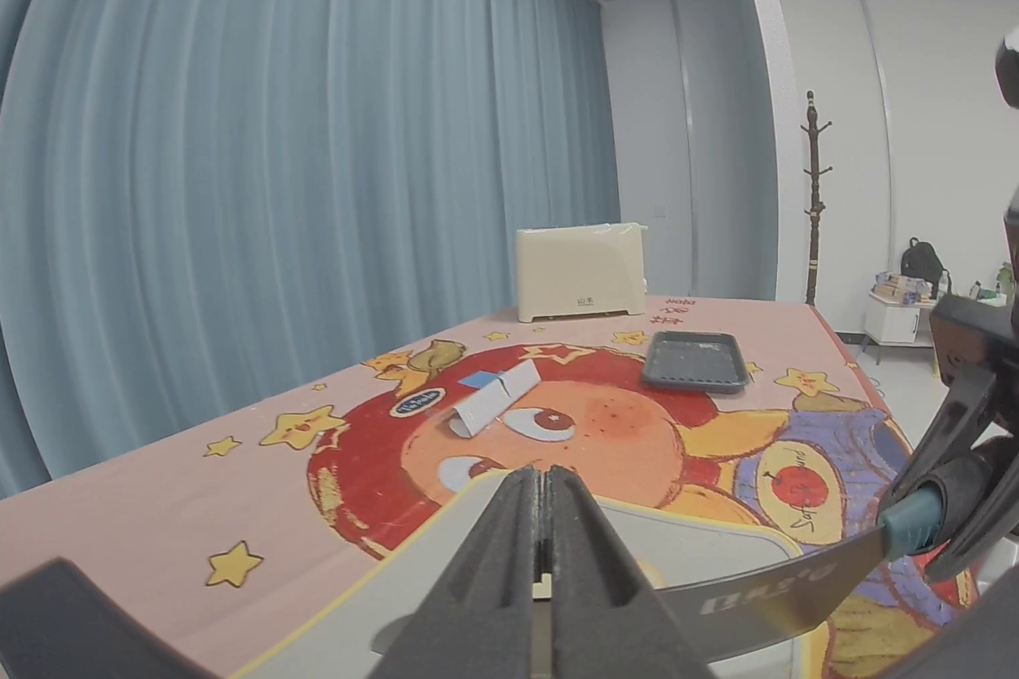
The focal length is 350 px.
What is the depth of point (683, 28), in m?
2.275
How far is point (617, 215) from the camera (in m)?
2.855
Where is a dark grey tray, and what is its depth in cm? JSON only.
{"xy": [703, 362], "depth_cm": 35.1}
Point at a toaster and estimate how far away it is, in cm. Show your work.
Position in the image: (587, 269)
Edges: (516, 276), (643, 267)
Apparent size = √((643 - 516)² + (276 - 267)²) = 127 px
Actual size ≈ 21.4 cm
Depth = focal length · actual size / apparent size = 350 · 21.4 / 127 = 59.0 cm
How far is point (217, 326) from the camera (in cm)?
60.1
